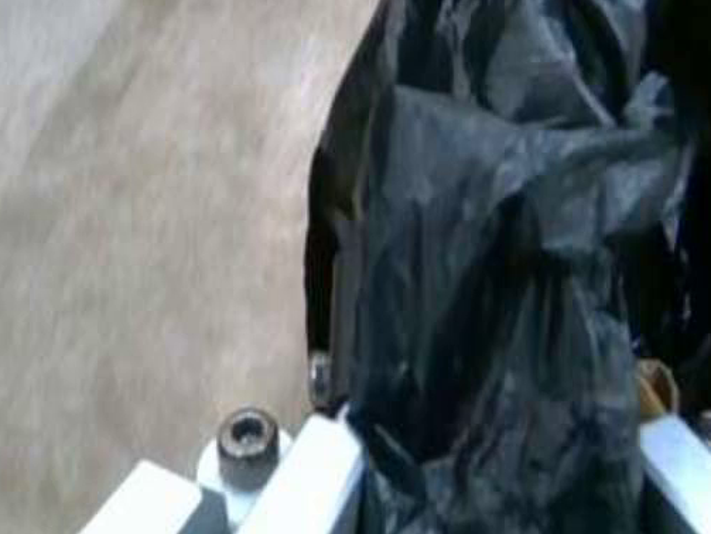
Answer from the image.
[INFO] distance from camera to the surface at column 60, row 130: 60.7cm
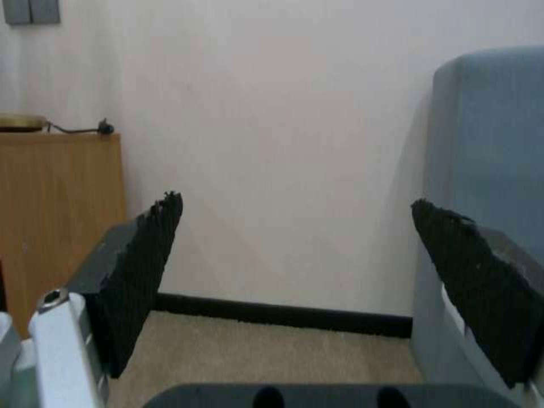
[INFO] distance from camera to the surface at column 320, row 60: 74.4cm
